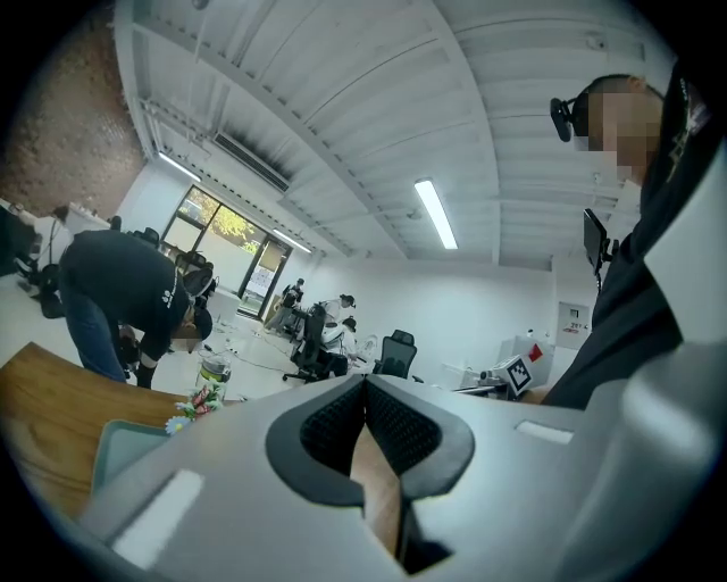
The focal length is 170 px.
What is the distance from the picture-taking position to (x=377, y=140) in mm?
1506

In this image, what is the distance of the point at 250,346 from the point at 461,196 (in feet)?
12.980

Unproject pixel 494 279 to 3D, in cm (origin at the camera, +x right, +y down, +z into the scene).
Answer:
(217.8, -19.1, 242.6)

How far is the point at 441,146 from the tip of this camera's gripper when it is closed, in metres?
2.067

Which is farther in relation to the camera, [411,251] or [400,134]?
[411,251]

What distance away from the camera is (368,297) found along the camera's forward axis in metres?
3.755

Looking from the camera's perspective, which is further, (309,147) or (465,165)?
(309,147)

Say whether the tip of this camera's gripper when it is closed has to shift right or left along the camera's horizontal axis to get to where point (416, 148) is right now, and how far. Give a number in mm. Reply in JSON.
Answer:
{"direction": "right", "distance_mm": 547}

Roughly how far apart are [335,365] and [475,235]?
283.3 cm

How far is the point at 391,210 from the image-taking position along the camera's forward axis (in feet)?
8.192

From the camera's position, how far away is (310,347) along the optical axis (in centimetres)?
206.9

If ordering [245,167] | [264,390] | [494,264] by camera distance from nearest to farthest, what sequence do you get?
[264,390] → [245,167] → [494,264]

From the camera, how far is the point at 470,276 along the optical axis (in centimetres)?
268.7

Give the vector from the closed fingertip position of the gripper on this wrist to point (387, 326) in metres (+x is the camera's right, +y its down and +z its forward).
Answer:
(0.462, 0.646, 3.111)

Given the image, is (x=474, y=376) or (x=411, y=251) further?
(x=411, y=251)

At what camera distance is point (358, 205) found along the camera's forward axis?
2.756m

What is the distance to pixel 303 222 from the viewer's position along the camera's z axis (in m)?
3.615

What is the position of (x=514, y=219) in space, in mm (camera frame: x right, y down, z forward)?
(1960, -922, 1702)

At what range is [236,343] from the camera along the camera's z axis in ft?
7.901

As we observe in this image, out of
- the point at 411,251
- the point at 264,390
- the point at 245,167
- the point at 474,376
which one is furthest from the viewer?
the point at 411,251

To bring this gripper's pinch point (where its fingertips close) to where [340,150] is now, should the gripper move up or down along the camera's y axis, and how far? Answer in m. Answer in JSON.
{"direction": "up", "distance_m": 1.817}

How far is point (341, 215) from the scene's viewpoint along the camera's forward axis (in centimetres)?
325.0

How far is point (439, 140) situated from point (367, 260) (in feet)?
10.300

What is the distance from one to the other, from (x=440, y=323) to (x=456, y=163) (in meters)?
2.318

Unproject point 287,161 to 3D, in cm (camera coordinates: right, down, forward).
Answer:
(-118.0, -201.4, 216.7)

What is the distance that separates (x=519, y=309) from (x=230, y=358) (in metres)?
4.185

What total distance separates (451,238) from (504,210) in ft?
2.614
